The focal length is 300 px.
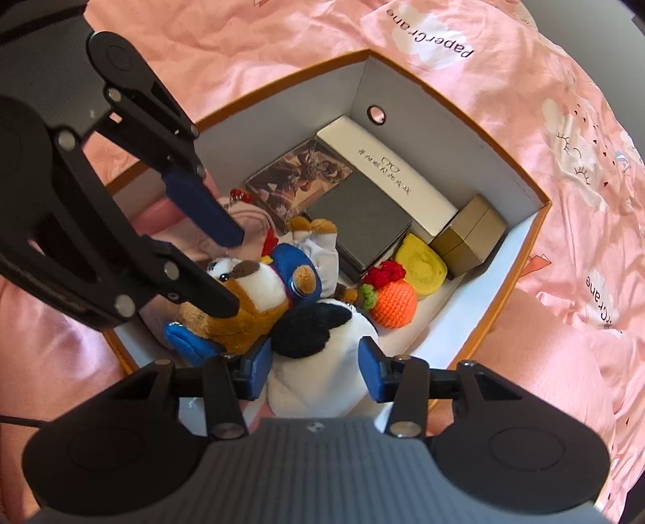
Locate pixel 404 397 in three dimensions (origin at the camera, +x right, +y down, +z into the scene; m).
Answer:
(0.022, 0.032, 0.071)

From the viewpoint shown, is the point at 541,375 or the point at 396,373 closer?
the point at 396,373

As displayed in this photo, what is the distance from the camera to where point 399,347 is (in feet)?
0.887

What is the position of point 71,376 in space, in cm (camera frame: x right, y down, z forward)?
(-20.8, 8.8, 18.3)

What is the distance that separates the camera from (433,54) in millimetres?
386

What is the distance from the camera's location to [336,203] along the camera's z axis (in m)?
0.283

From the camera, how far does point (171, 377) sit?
78 millimetres

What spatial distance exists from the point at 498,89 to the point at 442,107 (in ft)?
0.711

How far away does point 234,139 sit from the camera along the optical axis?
215 mm

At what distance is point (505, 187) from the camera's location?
0.872 feet

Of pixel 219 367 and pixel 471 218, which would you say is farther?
pixel 471 218

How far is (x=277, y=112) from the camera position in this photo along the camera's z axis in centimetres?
22.7

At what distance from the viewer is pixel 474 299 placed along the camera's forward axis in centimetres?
23.0

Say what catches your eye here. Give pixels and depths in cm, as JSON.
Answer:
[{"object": "orange crochet fruit", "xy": [393, 304], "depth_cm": 25.7}, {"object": "tan box", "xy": [468, 230], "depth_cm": 26.7}, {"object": "dark grey box", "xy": [363, 226], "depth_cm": 27.9}, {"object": "orange-rimmed white box", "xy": [403, 93], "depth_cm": 27.3}, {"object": "picture-printed box", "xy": [298, 177], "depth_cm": 28.4}, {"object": "yellow disc", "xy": [423, 262], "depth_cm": 28.1}]

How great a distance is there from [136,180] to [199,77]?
0.237 m

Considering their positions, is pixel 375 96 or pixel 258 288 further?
pixel 375 96

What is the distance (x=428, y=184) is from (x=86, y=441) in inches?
13.46

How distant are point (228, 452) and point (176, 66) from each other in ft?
1.397
